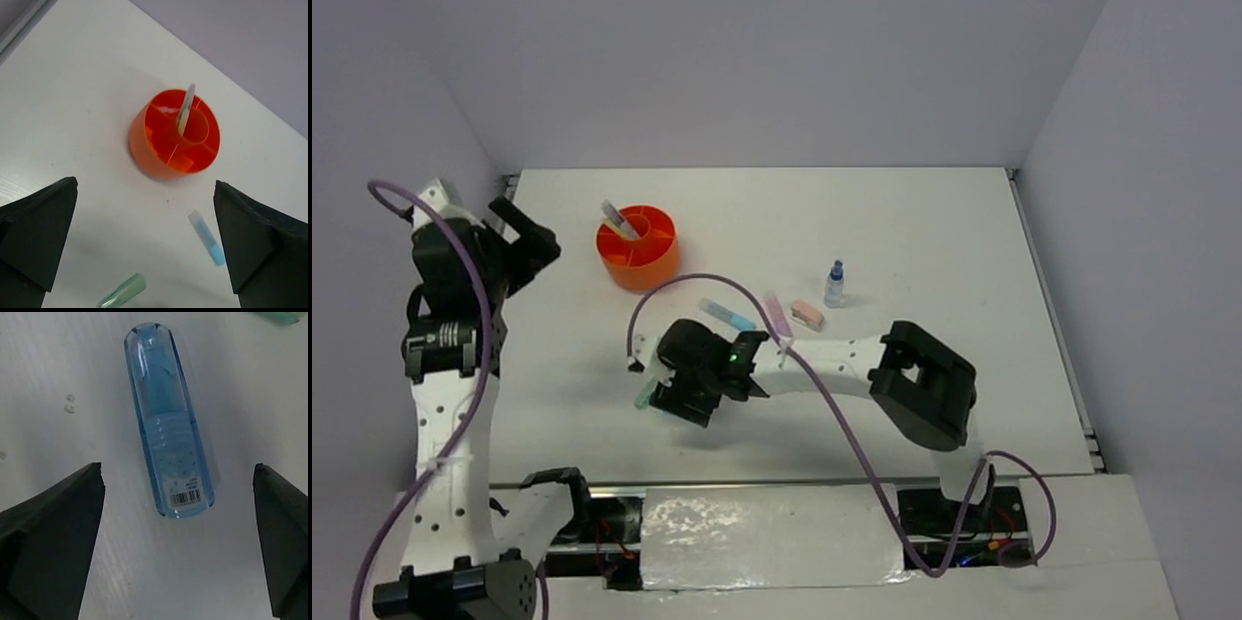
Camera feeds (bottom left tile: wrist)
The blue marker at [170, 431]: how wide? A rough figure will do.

2cm

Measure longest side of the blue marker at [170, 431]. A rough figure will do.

8cm

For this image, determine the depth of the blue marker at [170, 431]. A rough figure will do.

16cm

